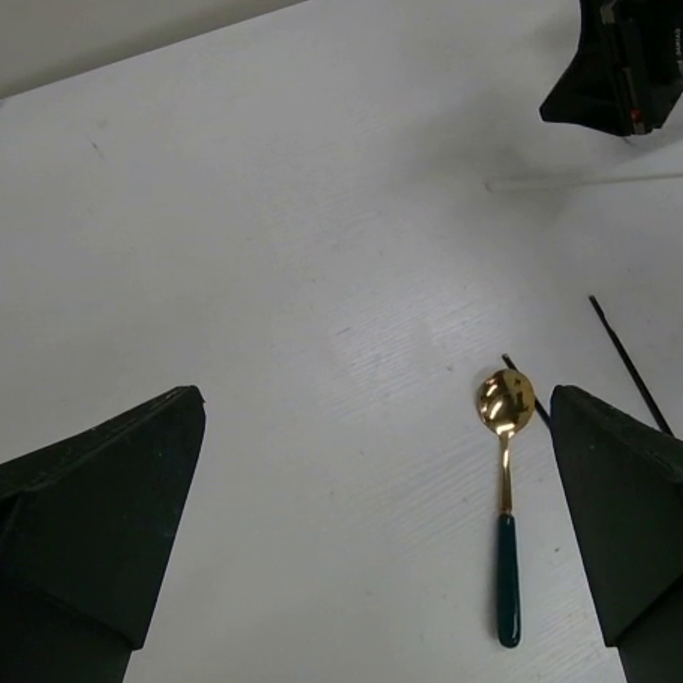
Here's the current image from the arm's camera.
I need to center on the green handle at (508, 589). Shift left or right?
Options: left | right
right
How far must the jaws travel forward to reach the level of the gold spoon at (505, 397)?
Options: 329 millimeters | 150 millimeters | 68 millimeters
150 millimeters
How far is it, along the gripper's heading, from the fingertips to the green handle at (508, 589) in mm? Roughly is fine.
32 millimeters.
Would a move to the left bring the gripper in line with the gold spoon at (505, 397)?
Options: Yes | No
No
